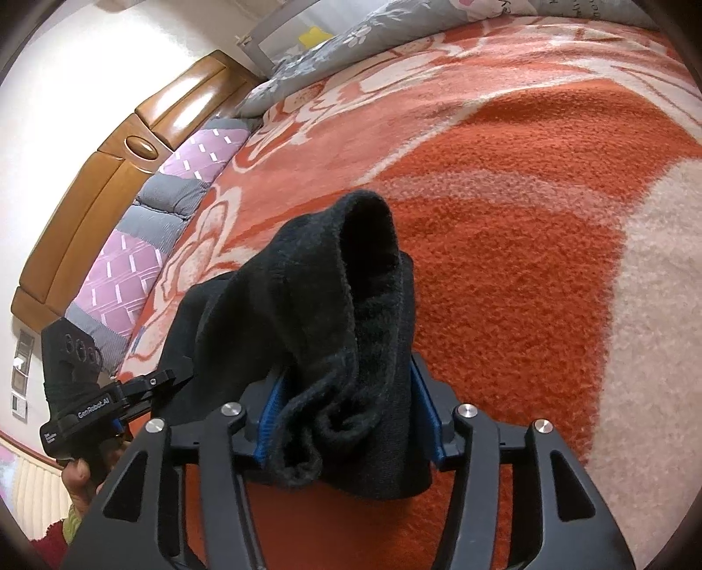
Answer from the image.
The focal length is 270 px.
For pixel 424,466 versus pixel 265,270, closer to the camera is pixel 424,466.
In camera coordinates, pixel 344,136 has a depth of 36.2 cm.
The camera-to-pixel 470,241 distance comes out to 15.9 cm.
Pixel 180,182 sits 82.6 cm from the camera.
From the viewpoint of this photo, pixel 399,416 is 8.5 cm away.
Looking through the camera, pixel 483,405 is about 10.9 cm away.
